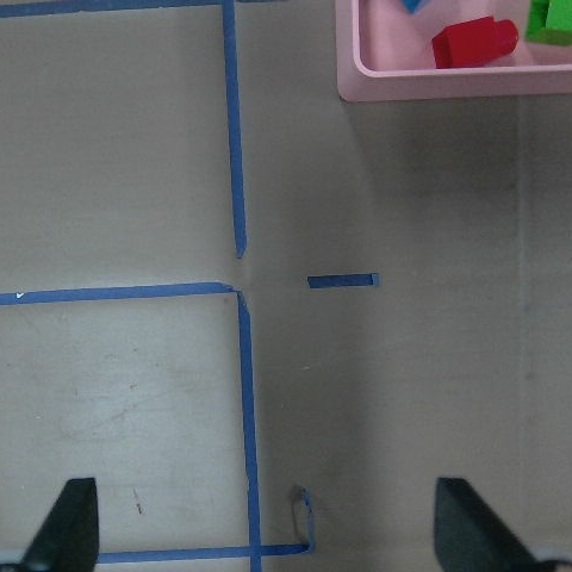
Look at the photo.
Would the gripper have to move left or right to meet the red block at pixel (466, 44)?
That's right.
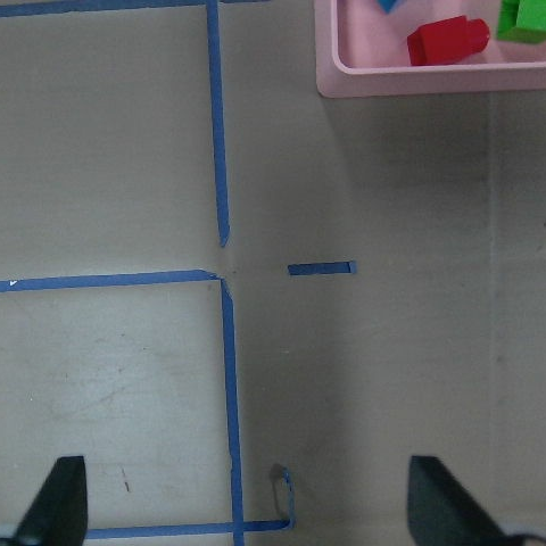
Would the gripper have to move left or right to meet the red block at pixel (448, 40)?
That's right.
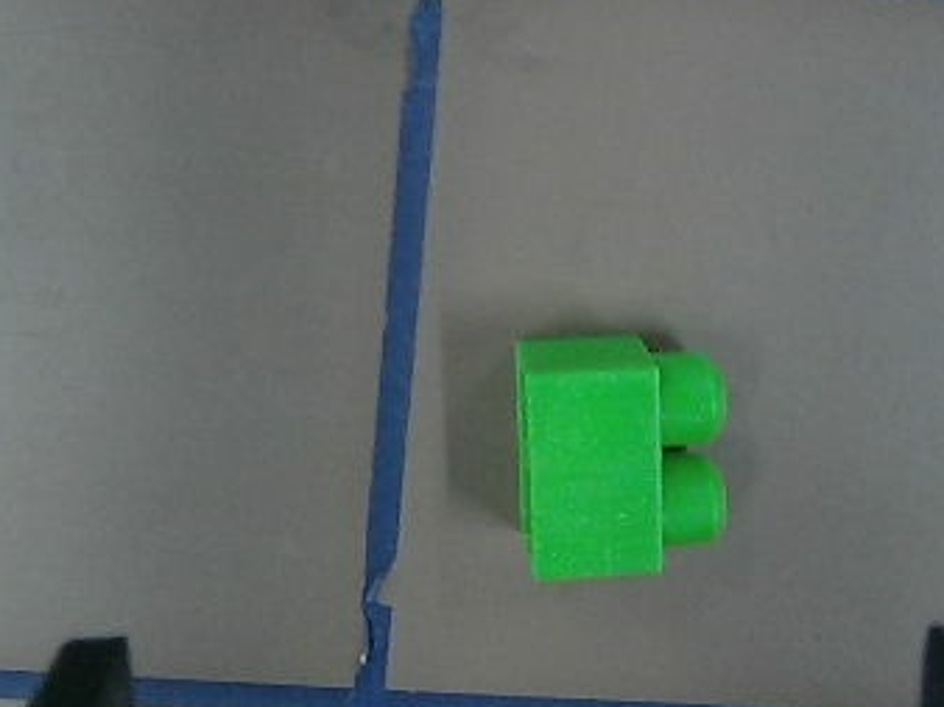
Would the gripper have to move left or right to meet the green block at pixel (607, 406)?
That's right.
